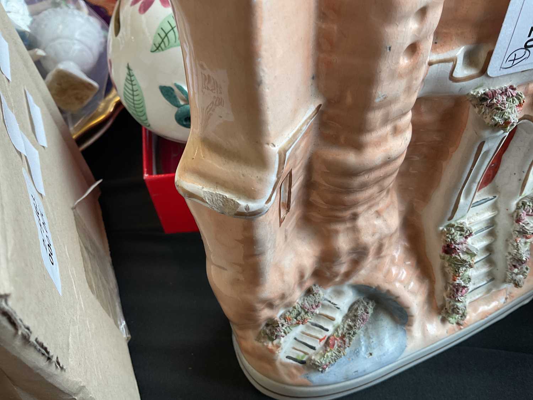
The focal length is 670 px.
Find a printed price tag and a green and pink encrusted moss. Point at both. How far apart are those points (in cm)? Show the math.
Printed price tag: pixel (43, 233), depth ≈ 22.9 cm
Green and pink encrusted moss: pixel (457, 270), depth ≈ 28.0 cm
Gap in the image plane ≈ 15.8 cm
Depth gap = 28.0 - 22.9 = 5.1 cm
Total distance = sqrt(gap in the image plane^2 + depth gap^2) = sqrt(15.8^2 + 5.1^2) = 16.6 cm
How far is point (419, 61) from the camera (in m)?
0.213
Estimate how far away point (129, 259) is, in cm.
37.9
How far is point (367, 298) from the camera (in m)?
0.286
